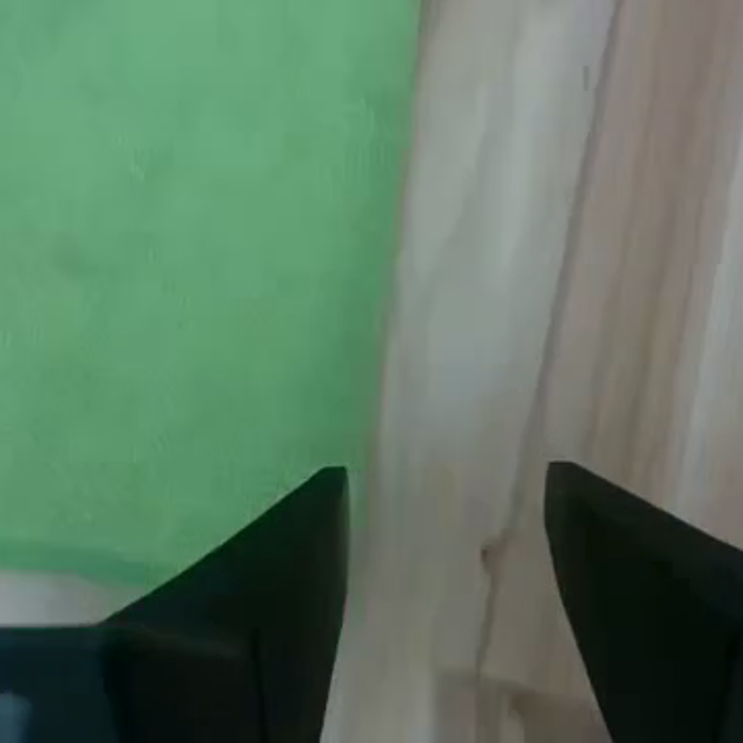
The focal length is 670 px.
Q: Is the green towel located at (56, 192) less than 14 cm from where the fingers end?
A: yes
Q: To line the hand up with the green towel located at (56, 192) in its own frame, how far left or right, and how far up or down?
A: 8.0 cm to the left, 4.4 cm up
